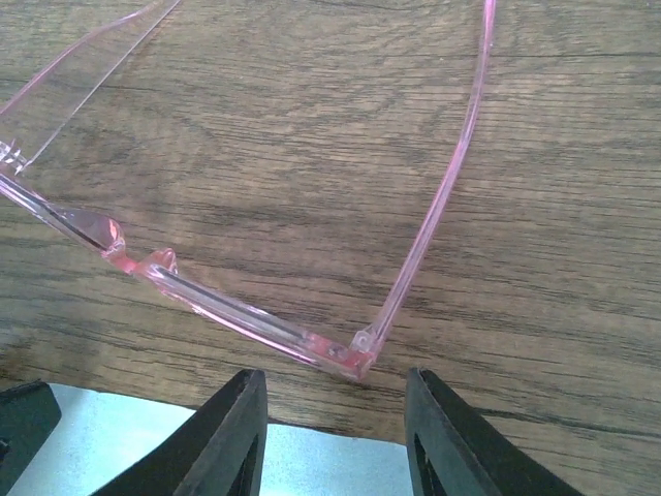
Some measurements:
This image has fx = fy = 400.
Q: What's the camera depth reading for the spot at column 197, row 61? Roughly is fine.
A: 16 centimetres
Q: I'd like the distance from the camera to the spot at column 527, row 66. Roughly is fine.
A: 13 centimetres
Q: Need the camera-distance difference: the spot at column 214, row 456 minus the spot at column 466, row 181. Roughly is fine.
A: -6 centimetres
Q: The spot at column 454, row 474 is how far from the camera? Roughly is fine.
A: 6 centimetres
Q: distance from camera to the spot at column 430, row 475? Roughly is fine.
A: 8 centimetres
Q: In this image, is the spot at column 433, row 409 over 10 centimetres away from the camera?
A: No
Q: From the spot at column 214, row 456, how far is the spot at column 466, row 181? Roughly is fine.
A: 10 centimetres
